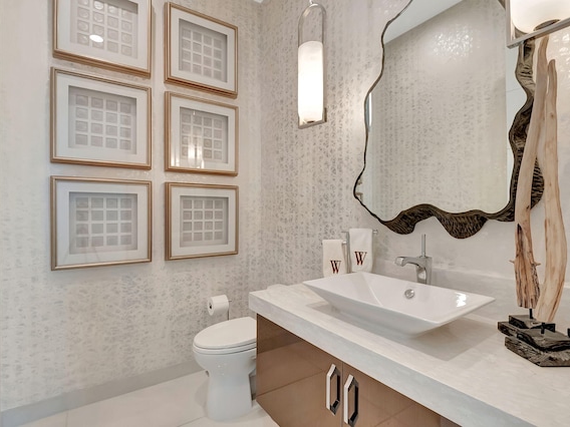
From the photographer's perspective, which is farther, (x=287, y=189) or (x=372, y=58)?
(x=287, y=189)

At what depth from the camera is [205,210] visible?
216 centimetres

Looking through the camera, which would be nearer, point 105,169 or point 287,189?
point 105,169

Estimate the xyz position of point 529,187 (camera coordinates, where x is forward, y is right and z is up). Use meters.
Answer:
(0.89, 0.70, 0.07)

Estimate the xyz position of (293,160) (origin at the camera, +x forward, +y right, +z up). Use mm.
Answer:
(2079, 55, 366)

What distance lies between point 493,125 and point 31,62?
2.27m

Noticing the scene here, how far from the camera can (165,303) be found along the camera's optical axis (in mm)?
2011

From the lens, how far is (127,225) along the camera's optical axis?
1867 mm

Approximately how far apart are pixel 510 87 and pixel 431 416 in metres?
1.08

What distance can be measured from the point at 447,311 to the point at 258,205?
1614 mm

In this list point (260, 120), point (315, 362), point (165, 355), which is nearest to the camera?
point (315, 362)

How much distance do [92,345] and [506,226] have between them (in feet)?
7.26

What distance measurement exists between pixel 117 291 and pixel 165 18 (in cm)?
183

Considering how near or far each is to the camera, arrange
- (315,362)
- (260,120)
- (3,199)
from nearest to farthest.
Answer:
(315,362) < (3,199) < (260,120)

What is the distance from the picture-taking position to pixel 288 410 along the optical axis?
1.21m

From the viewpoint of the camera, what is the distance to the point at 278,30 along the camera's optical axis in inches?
87.3

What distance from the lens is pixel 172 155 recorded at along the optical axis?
200cm

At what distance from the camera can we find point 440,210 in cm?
128

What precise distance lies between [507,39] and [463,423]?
3.78 feet

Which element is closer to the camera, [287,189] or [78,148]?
[78,148]

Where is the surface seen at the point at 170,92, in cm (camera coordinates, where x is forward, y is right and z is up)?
(199, -78, 82)

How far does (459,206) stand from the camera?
48.4 inches

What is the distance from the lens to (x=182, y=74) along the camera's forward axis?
202cm
